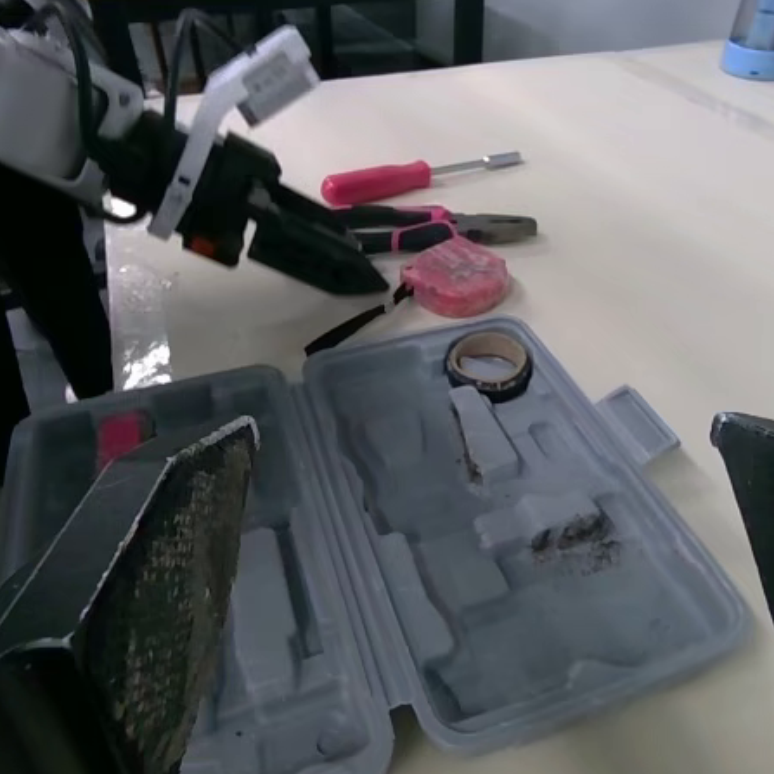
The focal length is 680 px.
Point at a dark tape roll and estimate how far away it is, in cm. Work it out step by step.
Pixel: (499, 388)
Endpoints: (449, 348), (529, 380)
Apparent size = √((529 − 449)² + (380 − 348)²) = 86 px
Physical size ≈ 4.4 cm
Distance = focal length × physical size ÷ apparent size = 680 × 4.4 ÷ 86 = 34.8 cm
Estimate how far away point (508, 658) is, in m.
0.226
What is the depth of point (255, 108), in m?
0.312
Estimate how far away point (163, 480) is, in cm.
6.9
